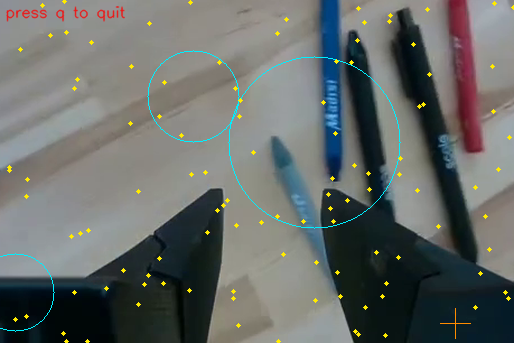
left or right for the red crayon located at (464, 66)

right

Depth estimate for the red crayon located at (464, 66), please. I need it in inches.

7.4

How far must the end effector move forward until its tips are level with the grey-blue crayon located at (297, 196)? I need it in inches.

2.4

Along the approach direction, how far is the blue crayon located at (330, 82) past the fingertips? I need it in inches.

2.9

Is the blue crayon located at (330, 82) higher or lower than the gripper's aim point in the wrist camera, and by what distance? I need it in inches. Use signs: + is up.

1.0

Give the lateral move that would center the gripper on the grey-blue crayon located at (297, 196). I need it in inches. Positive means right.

0.6

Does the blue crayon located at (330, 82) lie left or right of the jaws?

right

